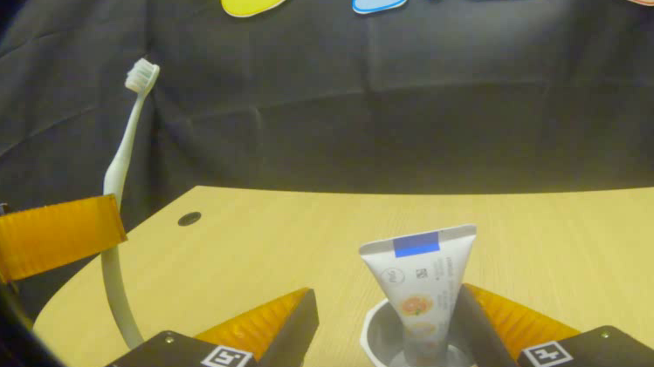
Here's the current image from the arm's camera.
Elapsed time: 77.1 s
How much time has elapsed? 77.1 seconds
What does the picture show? A gripper reaches around a white tube standing in a cup on a pale wooden table, with a toothbrush held up at the left and a dark cloth behind.
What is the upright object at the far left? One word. Toothbrush
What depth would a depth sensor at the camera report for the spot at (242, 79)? About 616 mm.
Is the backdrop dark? Yes, it's dark.
